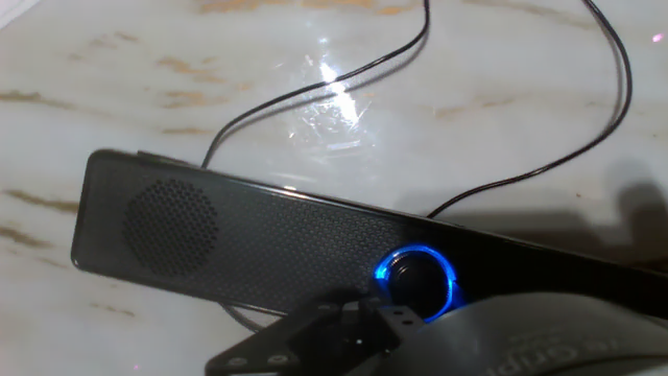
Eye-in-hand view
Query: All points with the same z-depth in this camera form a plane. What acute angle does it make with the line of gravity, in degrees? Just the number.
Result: 85
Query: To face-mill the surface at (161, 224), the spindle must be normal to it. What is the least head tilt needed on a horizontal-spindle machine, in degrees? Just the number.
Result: 89
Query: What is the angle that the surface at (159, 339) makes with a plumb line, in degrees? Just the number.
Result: 90
